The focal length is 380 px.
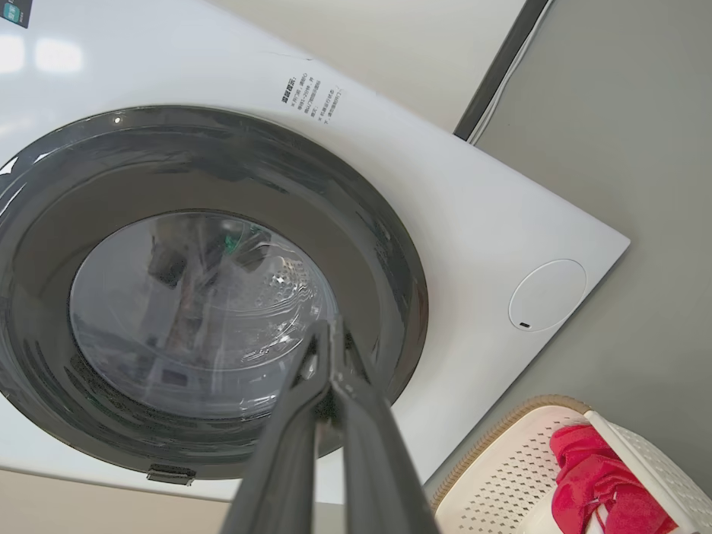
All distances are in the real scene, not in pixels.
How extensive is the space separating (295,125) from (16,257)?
0.770 feet

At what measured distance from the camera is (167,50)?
9.30 inches

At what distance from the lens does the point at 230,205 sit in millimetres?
282

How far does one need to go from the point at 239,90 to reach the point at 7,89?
15.5cm

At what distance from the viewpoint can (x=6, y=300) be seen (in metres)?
0.270

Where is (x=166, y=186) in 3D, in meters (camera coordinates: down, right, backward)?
(-0.059, -0.140, -0.264)

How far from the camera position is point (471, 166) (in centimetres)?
32.1

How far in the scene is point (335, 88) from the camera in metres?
0.270

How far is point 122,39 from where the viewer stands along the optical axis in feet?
0.746

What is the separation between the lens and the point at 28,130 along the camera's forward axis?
0.237m

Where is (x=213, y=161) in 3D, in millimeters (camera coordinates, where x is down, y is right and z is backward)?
(-76, -102, -260)

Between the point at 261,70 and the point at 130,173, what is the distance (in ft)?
0.389

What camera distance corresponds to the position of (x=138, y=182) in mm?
257

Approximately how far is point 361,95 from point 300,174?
75mm

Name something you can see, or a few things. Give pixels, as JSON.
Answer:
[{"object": "basket", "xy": [510, 463]}]
